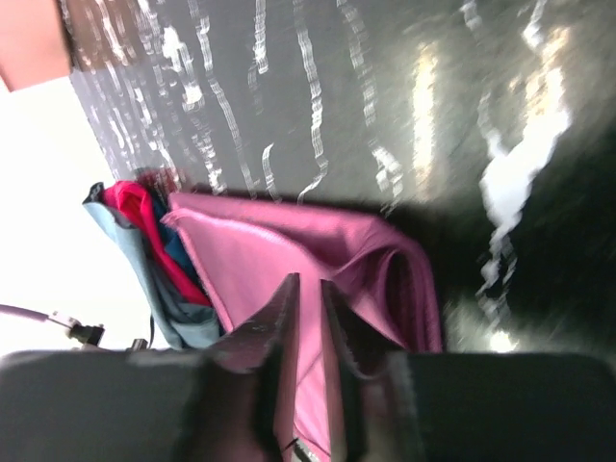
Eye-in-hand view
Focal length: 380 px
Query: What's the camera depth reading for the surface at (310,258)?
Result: Close to 0.154 m.
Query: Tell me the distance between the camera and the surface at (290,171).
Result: Its depth is about 0.158 m.
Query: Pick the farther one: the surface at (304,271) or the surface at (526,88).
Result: It's the surface at (304,271).
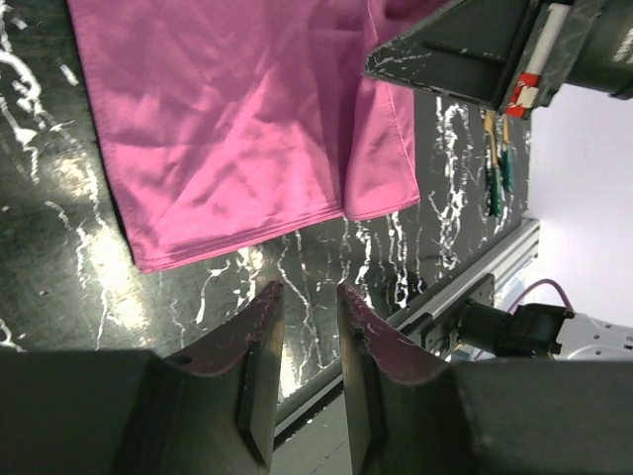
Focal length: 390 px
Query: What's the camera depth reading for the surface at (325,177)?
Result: Close to 0.339 m.
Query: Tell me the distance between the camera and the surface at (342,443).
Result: Its depth is about 0.428 m.
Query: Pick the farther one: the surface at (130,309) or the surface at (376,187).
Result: It's the surface at (376,187).
